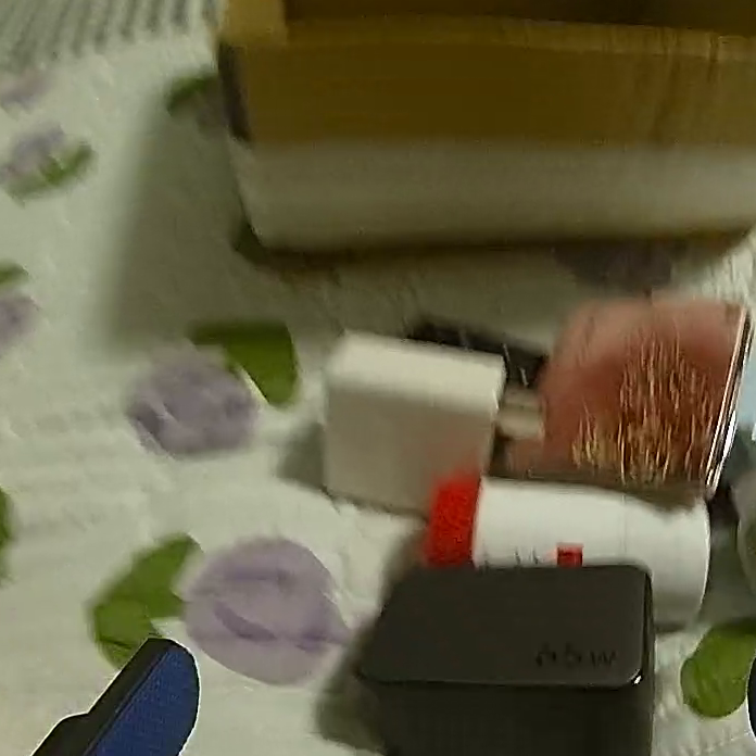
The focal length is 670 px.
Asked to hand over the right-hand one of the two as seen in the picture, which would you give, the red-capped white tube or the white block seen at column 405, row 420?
the red-capped white tube
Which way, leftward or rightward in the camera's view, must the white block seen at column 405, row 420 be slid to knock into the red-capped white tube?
rightward
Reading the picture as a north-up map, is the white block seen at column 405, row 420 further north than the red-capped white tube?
yes
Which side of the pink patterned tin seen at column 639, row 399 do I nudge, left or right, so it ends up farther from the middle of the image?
left
